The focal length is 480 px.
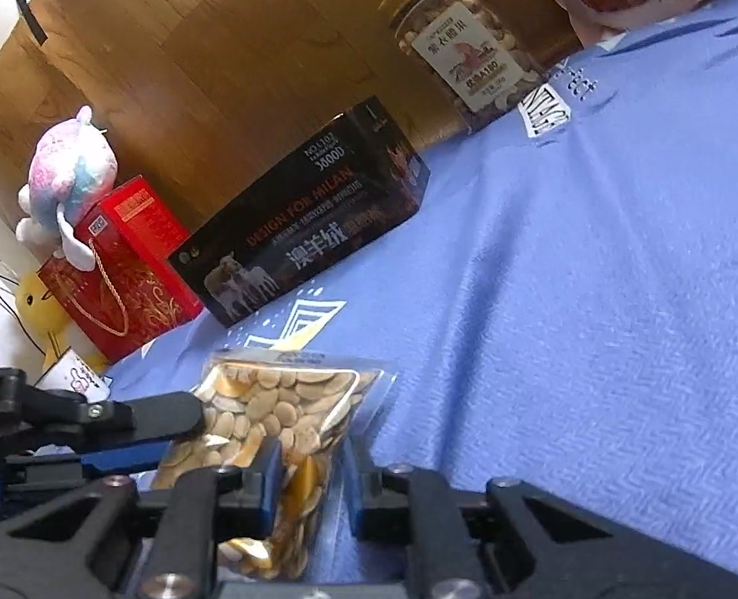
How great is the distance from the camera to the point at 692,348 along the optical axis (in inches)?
4.09

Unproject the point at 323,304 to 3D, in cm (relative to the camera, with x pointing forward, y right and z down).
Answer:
(30.3, -2.9, 0.3)

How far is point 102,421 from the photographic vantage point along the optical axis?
14.1 centimetres

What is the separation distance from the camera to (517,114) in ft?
1.194

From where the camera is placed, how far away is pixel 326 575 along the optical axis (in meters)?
0.120

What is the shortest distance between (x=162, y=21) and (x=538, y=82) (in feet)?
1.449

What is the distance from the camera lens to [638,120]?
20.5cm

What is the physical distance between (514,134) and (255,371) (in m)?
0.252

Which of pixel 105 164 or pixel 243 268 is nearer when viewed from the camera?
pixel 243 268

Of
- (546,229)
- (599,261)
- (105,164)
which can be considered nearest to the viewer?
(599,261)

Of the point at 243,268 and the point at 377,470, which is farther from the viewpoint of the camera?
the point at 243,268

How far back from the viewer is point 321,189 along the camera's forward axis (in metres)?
0.332

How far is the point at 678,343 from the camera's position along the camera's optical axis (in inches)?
4.25

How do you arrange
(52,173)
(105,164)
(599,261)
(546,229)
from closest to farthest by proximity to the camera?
(599,261) → (546,229) → (52,173) → (105,164)

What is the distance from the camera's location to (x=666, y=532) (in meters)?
0.076

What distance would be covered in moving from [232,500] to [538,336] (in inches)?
4.13

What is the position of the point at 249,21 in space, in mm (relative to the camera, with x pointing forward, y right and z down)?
(486, -128, -327)

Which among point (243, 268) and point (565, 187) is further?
point (243, 268)

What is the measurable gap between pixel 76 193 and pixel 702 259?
2.037 feet

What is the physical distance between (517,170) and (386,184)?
4.15 inches

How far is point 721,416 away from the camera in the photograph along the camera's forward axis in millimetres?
85

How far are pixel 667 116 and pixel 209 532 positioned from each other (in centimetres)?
24.4

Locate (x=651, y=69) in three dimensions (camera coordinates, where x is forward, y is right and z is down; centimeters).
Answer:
(23.6, 17.7, -14.2)
